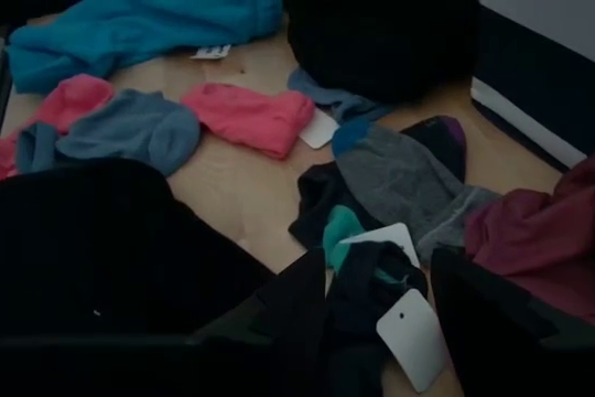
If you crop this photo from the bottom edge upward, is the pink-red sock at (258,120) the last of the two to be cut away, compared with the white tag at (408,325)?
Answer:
Yes
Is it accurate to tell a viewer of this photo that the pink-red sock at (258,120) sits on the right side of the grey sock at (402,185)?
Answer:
No
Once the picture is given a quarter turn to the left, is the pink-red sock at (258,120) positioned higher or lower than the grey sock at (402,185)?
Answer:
Lower
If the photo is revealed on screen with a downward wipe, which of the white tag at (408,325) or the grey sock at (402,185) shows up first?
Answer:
The grey sock
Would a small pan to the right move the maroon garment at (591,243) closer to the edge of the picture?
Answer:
No
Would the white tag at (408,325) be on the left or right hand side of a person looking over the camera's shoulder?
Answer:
Right
